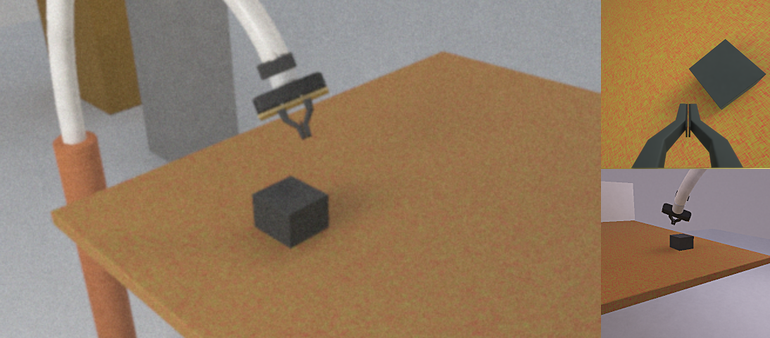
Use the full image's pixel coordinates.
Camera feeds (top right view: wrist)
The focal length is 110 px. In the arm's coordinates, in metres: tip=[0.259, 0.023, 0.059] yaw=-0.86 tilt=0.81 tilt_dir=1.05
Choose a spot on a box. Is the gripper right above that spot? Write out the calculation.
Box: pixel (726, 73)
Spot straight below the gripper: (707, 111)
Gap right in the image ≈ 0.043 m
Gap up in the image ≈ 0.059 m
Image right, in the arm's axes = (cos(yaw), sin(yaw)) = (cos(-0.86), sin(-0.86)) = (0.652, -0.758)
Image up, in the arm's axes = (-sin(yaw), cos(yaw)) = (0.758, 0.652)
Move = gap right × image right + gap up × image up = 0.043 × (0.652, -0.758) + 0.059 × (0.758, 0.652) = (0.073, 0.006) m
New position = tip + move = (0.259, 0.023) + (0.073, 0.006) = (0.332, 0.029) m
Length of the move = √(0.073² + 0.006²) = 0.073 m
Lined up (within 0.02 m)? 0.073 ≥ 0.02, so no
